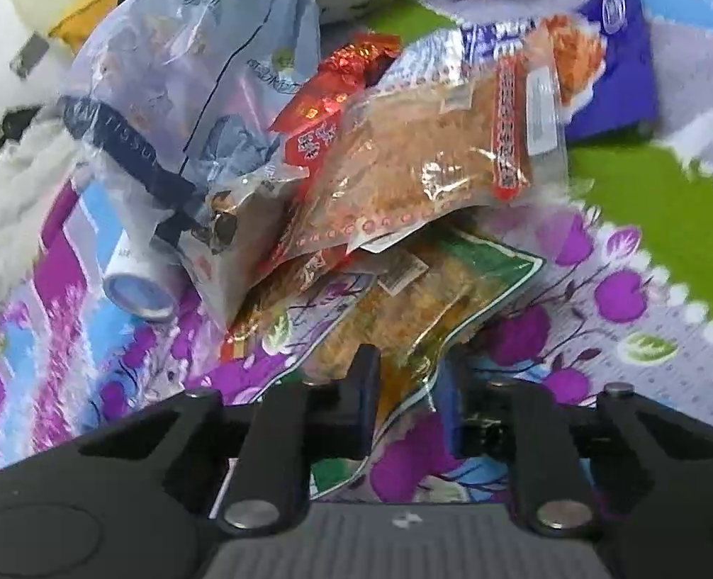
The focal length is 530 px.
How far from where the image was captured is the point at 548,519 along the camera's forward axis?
0.194 ft

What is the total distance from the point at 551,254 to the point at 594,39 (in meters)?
0.129

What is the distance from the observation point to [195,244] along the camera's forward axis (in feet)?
0.972

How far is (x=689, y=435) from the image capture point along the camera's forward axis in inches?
2.94

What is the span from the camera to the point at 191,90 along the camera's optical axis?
14.03 inches

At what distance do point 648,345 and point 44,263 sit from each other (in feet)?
1.958

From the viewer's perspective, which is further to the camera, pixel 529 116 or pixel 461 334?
pixel 529 116

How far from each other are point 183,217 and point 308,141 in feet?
0.310

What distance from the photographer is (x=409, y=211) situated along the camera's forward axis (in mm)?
202

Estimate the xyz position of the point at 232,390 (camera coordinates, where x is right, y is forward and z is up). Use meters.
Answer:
(-0.060, 0.248, -0.049)

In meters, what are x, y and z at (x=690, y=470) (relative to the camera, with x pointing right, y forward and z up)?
(0.047, 0.062, -0.028)

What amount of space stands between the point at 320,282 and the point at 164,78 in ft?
0.711

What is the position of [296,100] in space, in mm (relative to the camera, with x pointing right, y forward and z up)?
(-42, 344, 127)

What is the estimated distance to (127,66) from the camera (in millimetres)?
316

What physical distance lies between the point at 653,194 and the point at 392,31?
268mm

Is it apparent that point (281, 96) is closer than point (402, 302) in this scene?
No

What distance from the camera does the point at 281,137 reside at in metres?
0.332

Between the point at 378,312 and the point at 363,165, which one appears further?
the point at 363,165

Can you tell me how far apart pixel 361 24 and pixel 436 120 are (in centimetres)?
23.0

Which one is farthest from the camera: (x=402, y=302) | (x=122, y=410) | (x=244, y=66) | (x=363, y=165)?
(x=244, y=66)

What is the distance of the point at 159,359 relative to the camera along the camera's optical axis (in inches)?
12.73

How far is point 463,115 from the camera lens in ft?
0.703

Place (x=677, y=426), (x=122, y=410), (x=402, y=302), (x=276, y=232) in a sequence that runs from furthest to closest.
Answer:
(x=122, y=410) → (x=276, y=232) → (x=402, y=302) → (x=677, y=426)
